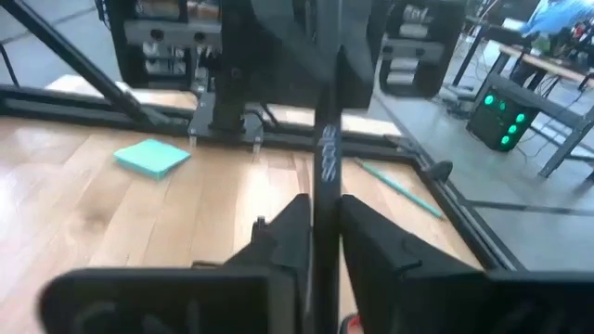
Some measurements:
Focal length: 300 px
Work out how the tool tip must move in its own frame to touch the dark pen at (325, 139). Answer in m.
The displacement from the fingertips to the dark pen at (325, 139) in the end-effector frame is 0.001m to the left, 0.028m up and 0.003m forward.
